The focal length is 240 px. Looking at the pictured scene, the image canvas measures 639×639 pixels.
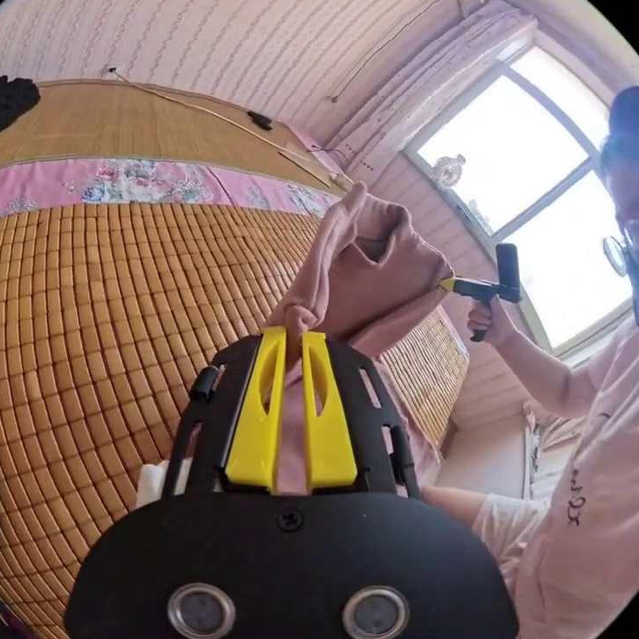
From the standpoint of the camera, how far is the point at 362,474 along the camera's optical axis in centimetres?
6.1

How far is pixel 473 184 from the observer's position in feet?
5.09

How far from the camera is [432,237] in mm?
1762

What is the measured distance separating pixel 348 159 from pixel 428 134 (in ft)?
2.39

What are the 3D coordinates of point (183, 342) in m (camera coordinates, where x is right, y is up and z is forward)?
(-0.221, -0.036, 0.362)

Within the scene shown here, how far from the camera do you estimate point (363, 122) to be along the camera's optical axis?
162.1cm

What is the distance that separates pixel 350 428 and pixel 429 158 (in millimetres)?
2299

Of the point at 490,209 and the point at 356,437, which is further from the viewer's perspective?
the point at 490,209

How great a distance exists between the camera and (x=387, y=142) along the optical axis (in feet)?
5.38

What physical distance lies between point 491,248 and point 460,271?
0.30 meters

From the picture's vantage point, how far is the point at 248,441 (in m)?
0.07

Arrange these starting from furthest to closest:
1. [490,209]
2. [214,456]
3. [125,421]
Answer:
[490,209] → [125,421] → [214,456]

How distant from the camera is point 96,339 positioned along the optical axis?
26.5cm

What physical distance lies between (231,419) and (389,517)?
0.05 m

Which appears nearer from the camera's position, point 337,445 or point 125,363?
point 337,445

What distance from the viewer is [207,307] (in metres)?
0.42

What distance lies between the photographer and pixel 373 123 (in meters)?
1.59

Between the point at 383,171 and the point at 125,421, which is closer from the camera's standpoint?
the point at 125,421

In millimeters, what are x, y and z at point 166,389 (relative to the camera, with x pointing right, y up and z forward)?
(-224, -101, 307)

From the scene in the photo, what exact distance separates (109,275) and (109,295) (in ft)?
0.14

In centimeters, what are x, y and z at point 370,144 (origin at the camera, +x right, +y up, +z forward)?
(43.5, 140.9, 168.3)

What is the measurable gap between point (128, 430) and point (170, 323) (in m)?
0.18

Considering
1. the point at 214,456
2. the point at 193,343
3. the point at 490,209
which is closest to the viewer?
the point at 214,456
